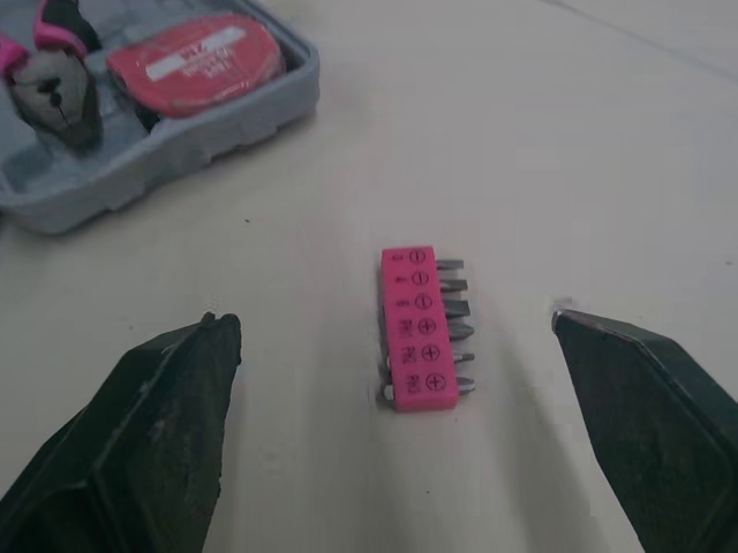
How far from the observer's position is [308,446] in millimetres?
111

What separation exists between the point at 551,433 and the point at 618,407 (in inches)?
1.50

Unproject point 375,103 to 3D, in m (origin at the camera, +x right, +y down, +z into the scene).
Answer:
(0.002, -0.072, 0.187)

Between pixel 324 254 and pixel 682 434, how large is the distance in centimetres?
10.5

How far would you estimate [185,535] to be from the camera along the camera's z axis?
0.07 m

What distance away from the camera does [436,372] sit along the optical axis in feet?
0.37

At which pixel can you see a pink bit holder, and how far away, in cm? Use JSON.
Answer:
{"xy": [418, 327], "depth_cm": 12.0}

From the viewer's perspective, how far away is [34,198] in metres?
0.14

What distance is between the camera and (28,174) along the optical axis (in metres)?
0.15

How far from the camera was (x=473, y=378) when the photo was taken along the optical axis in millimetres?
119

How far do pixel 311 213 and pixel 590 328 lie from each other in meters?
0.10

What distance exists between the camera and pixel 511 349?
123 mm

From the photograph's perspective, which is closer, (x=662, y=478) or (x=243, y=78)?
(x=662, y=478)

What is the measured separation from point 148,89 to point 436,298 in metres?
0.13

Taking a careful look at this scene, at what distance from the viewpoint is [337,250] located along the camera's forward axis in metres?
0.14

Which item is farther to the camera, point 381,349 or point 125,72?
point 125,72

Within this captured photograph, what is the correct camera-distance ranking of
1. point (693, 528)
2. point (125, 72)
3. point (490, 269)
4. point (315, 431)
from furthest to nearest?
point (125, 72) → point (490, 269) → point (315, 431) → point (693, 528)

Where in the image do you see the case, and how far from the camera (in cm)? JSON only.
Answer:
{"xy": [137, 128], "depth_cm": 17.4}

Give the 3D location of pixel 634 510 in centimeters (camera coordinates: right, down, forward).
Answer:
(4.2, 3.7, 7.2)
